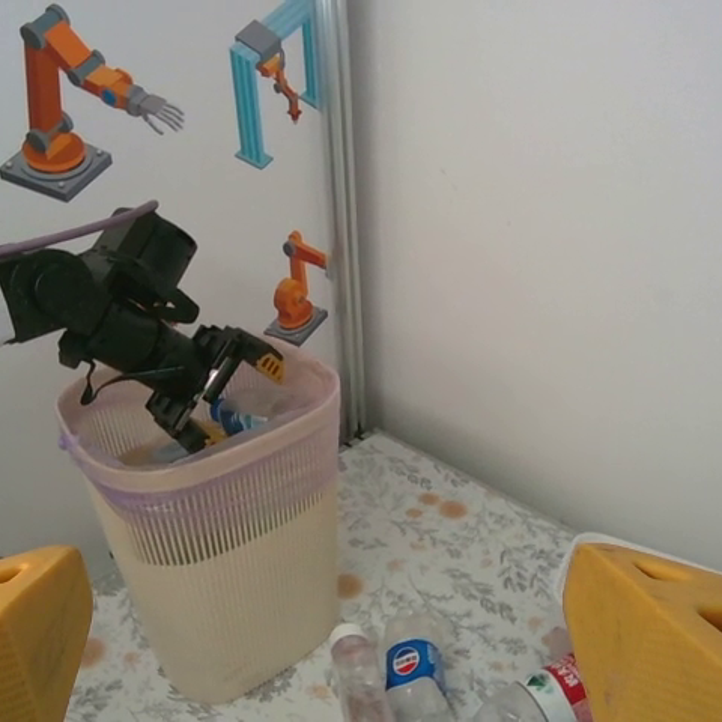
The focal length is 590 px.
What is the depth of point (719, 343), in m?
0.615
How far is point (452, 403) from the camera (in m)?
0.957
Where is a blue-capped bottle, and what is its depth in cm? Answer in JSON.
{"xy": [414, 643], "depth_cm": 57.8}
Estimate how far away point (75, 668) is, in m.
0.090
